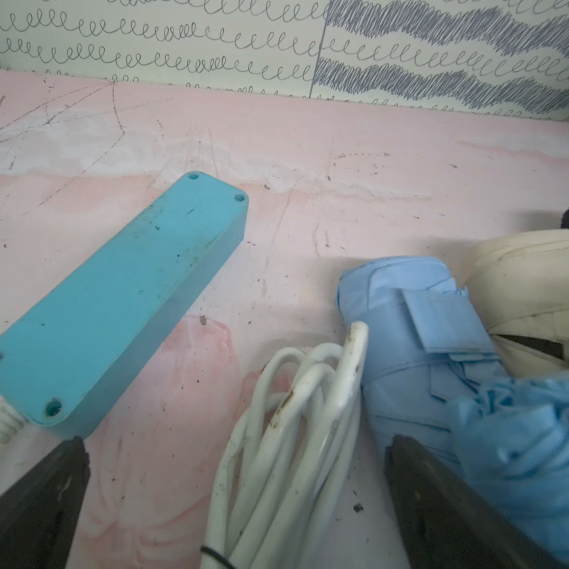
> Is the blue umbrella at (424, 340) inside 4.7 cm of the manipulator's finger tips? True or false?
false
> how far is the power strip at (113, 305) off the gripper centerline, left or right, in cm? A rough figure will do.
I'd say 6 cm left.
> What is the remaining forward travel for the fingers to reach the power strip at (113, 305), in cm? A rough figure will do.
About 6 cm, forward only.
